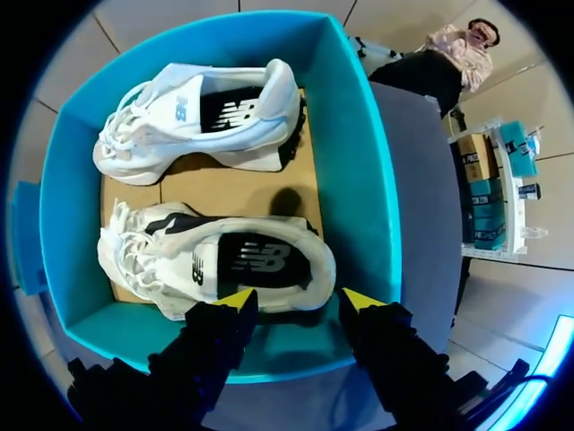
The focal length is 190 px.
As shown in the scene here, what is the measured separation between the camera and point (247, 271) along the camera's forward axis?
0.585 ft

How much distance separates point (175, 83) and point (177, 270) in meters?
0.17

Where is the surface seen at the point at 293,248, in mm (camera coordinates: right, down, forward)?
(-6, 26, 179)

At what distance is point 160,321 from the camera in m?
0.15

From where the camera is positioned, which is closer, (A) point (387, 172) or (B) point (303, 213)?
(A) point (387, 172)

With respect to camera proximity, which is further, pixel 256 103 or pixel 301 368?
pixel 256 103

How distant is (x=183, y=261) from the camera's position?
0.396 ft

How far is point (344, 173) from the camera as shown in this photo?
0.15 meters

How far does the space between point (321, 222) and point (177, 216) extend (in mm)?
166

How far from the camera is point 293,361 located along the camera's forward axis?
10.2cm

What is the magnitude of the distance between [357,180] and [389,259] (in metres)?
0.06

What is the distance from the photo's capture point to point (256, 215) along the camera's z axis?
0.22m

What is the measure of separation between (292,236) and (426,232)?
0.26 m

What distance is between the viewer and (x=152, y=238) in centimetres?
12.7

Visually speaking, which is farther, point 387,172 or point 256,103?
point 256,103

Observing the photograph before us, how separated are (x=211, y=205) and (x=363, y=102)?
0.640ft

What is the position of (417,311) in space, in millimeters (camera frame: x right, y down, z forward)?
(217, 166, 269)

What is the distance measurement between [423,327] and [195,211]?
17.53 inches

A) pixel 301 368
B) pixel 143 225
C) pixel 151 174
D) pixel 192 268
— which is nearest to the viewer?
pixel 301 368

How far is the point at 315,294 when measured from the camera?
0.12 metres

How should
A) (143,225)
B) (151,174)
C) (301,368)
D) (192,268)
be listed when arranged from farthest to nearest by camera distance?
(151,174)
(143,225)
(192,268)
(301,368)

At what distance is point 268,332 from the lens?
0.14 meters

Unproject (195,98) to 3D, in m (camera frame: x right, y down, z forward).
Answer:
(-0.084, -0.099, 0.112)
